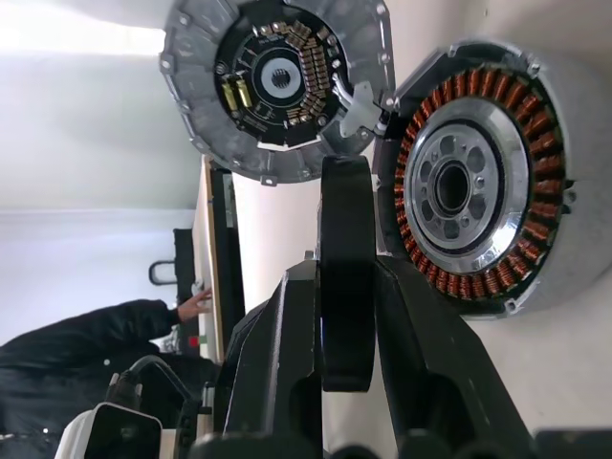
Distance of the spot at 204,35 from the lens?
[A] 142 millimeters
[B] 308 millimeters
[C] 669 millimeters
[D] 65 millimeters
A
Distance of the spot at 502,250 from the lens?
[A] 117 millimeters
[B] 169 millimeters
A
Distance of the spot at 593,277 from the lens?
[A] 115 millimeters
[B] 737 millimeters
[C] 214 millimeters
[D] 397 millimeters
A
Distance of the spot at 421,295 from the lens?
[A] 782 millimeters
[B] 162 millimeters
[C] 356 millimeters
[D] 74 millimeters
D
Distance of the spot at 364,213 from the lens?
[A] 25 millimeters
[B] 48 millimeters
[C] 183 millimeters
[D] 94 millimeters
D
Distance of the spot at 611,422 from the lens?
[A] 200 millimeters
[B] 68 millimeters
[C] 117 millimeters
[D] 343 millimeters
C
